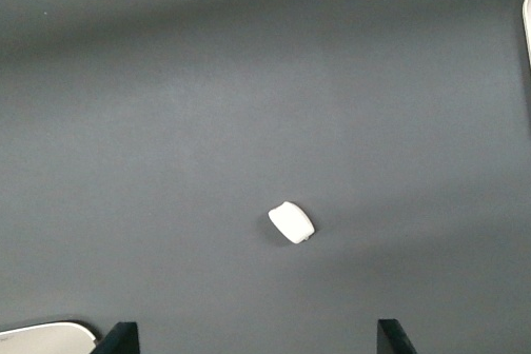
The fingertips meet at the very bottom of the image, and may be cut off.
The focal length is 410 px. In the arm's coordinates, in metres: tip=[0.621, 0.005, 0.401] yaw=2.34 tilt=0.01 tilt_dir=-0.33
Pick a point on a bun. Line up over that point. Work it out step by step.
Bun: at (290, 221)
Where the gripper would land: (281, 211)
Error right in the image: about 0.012 m
Error up in the image: about -0.013 m
Image right, in the arm's axes = (cos(yaw), sin(yaw)) = (cos(2.34), sin(2.34)) = (-0.696, 0.718)
Image up, in the arm's axes = (-sin(yaw), cos(yaw)) = (-0.718, -0.696)
Move = error right * image right + error up * image up = 0.012 * (-0.696, 0.718) + (-0.013) * (-0.718, -0.696) = (0.001, 0.018) m
New position = tip + move = (0.621, 0.005) + (0.001, 0.018) = (0.622, 0.023) m
Distance to move = sqrt(0.001^2 + 0.018^2) = 0.018 m
Lined up before moving (within 0.02 m)? 0.018 < 0.02, so yes
